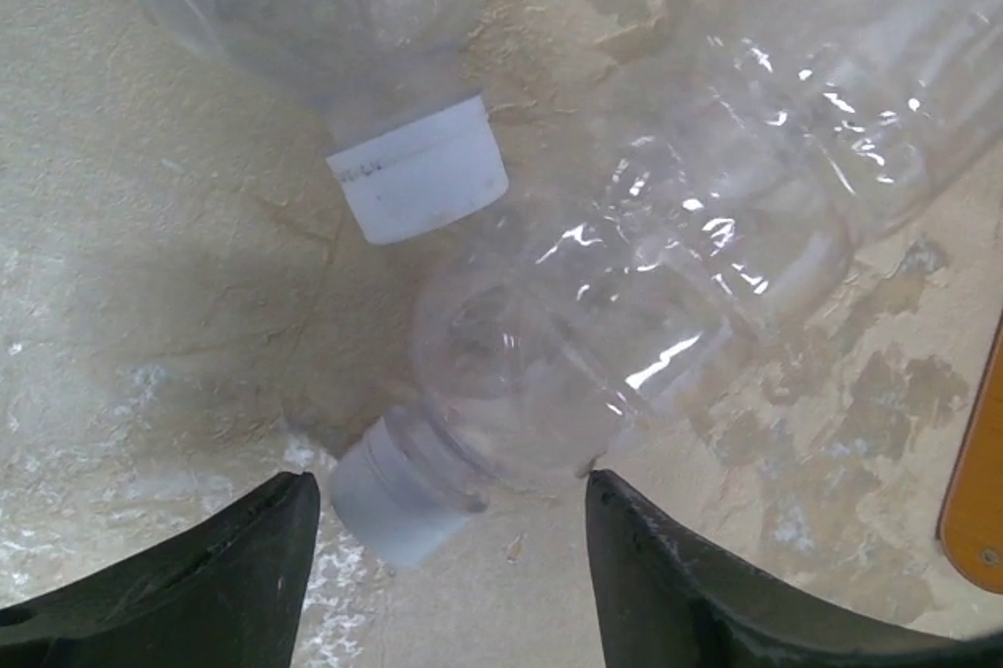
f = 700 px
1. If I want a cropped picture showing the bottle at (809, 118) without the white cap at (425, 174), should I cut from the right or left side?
left
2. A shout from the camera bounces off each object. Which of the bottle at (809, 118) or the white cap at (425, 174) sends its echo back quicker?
the white cap
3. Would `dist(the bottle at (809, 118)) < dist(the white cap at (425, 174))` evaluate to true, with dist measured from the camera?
no
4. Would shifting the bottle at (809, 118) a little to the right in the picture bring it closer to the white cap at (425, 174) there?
no
